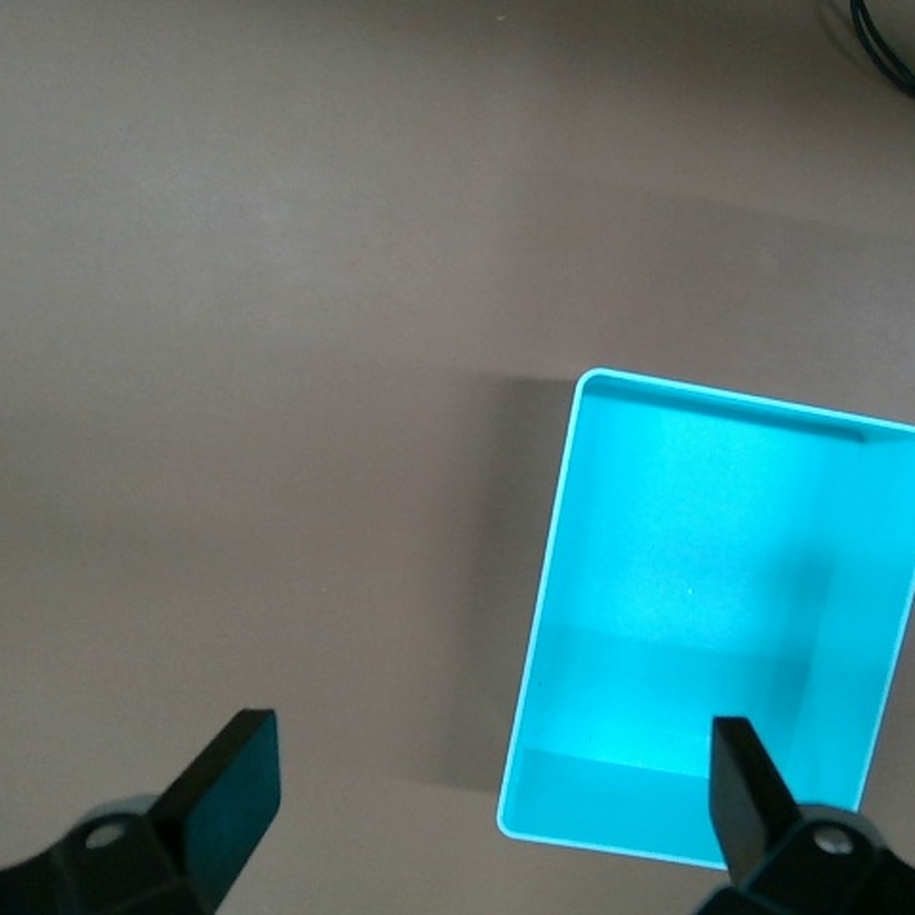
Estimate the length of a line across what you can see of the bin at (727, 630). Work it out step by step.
Real span ≈ 25.7 cm
Edges: (538, 599), (894, 666)
Span in pixels = √((894 - 538)² + (666 - 599)²) = 362 px
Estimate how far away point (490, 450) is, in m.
0.56
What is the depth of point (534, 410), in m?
0.56
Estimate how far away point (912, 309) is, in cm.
55.4
